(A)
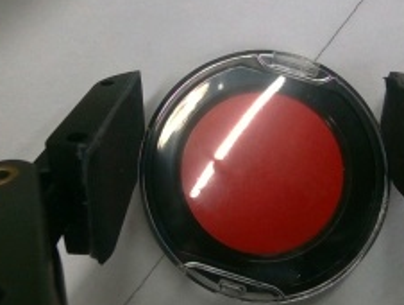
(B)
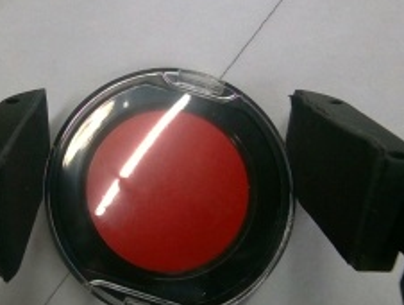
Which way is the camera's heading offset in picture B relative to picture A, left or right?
right
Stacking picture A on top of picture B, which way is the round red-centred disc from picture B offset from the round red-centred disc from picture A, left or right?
left
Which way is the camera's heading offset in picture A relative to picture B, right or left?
left
